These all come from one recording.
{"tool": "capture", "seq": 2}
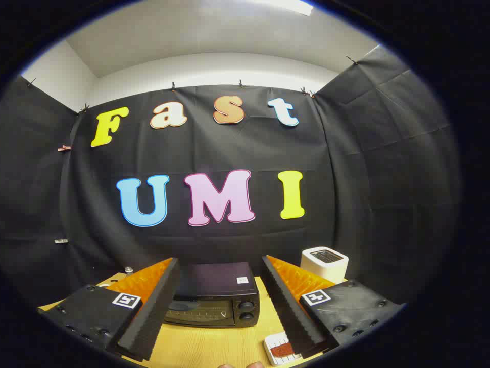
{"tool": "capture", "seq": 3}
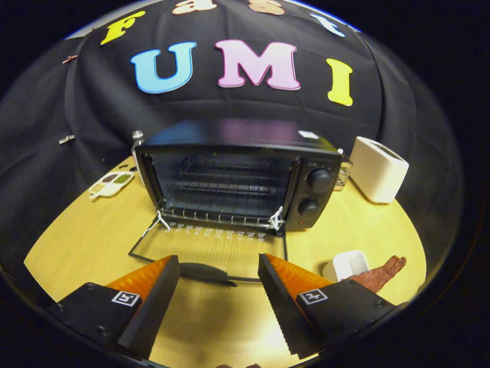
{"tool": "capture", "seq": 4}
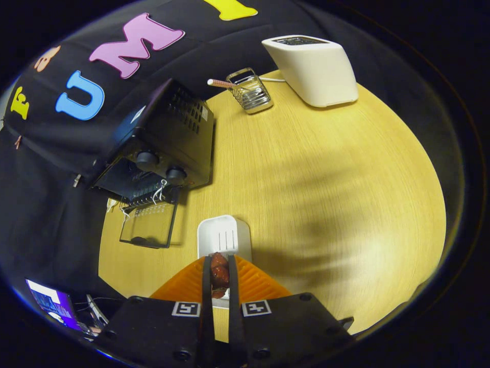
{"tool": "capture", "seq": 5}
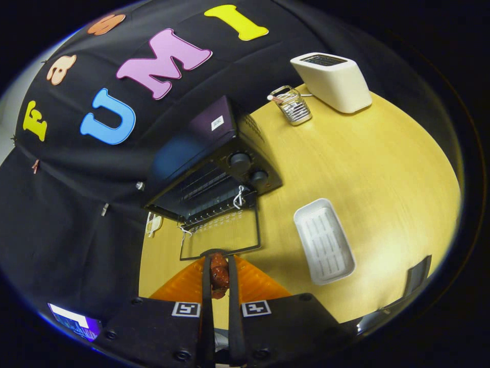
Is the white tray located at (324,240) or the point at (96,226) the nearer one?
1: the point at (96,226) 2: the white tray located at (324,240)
2
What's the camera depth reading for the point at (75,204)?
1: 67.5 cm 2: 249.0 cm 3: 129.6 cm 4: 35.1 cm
1
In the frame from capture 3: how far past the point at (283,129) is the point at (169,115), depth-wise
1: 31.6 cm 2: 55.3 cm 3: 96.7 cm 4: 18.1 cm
1
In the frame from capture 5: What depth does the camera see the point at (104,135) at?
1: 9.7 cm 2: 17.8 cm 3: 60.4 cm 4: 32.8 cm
3
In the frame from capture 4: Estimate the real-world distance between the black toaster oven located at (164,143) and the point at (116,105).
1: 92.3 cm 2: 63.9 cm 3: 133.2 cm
2
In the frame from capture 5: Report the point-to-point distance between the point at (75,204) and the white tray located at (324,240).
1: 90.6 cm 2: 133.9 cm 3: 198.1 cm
2
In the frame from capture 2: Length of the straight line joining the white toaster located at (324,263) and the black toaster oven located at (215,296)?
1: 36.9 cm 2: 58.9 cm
1
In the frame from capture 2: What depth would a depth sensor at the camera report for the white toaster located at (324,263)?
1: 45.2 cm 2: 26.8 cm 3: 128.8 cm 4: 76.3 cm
1
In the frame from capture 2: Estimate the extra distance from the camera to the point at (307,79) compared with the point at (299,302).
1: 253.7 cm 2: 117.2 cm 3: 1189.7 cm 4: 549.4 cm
2
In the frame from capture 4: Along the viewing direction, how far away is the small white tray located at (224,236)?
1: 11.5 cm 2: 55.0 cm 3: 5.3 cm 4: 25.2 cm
4
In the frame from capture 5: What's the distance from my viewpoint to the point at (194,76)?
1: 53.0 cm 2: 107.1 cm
1
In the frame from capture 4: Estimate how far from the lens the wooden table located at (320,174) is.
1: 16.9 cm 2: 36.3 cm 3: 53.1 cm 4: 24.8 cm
4
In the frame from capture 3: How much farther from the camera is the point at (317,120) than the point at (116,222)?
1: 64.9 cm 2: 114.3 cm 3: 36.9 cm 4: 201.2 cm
3
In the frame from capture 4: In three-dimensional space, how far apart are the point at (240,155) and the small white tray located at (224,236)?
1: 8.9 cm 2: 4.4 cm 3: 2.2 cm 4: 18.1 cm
4
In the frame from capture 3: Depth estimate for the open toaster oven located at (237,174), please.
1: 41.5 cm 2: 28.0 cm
1
